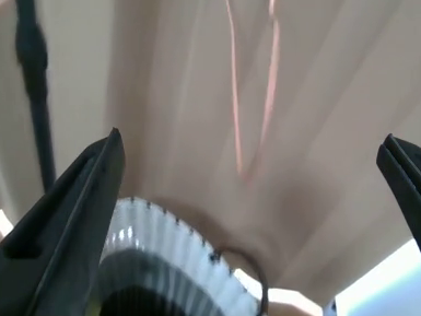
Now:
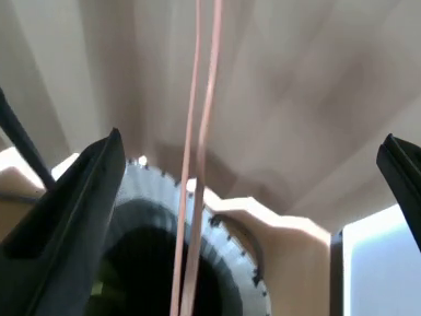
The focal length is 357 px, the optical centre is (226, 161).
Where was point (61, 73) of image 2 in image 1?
[73, 120]
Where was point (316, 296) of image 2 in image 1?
out of view
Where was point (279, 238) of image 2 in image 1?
[270, 313]
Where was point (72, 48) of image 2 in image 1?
[90, 93]
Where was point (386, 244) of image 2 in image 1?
[382, 301]
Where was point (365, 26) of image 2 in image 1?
[343, 68]
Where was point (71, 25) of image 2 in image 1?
[94, 70]
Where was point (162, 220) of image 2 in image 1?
[154, 277]
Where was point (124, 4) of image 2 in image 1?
[144, 50]
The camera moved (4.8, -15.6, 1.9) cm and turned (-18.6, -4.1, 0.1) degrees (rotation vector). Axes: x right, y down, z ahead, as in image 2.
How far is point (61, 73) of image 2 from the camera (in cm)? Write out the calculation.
Match in image 1: (73, 120)
Lens distortion: small
Without the rotation = (73, 120) rotated by (18.6, 4.1, -0.1) degrees = (89, -3)
Disparity in y = -3 - 73 = -76 px
Pixels from centre = -3 - 161 = -164 px
Depth = (focal length * move down - pixels from centre * move ahead) / disparity = (357 * (-15.6) - (-164) * 1.9) / (-76) = (-5569.2 - (-311.6)) / (-76) = -5257.6 / (-76) = 69.2 cm
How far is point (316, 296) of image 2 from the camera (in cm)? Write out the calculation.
Match in image 1: out of view, so can't triangulate
Depth by eye ≈ 112.6 cm
